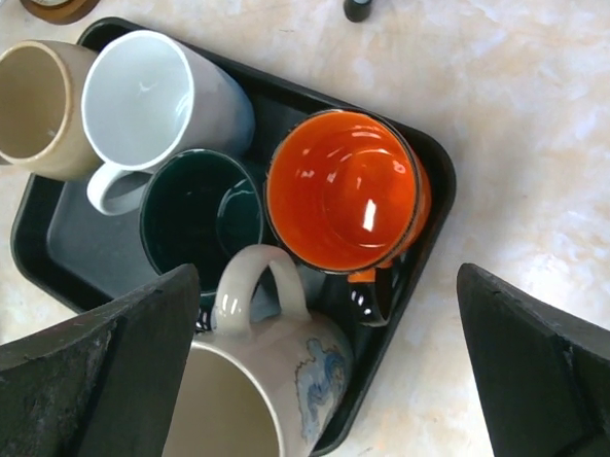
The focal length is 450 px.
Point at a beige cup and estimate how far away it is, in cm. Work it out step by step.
Location: (32, 137)
Edge pixels: (31, 171), (62, 42)
Apparent size = sqrt((62 - 31)^2 + (171 - 42)^2) = 133 px
Actual size: about 9.2 cm
Distance from the camera = focal length * actual size / apparent size = 450 * 9.2 / 133 = 31.1 cm
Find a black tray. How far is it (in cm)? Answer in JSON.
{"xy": [77, 250], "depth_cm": 40.3}
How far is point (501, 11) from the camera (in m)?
0.30
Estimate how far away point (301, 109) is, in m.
0.33
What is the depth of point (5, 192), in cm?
43.2
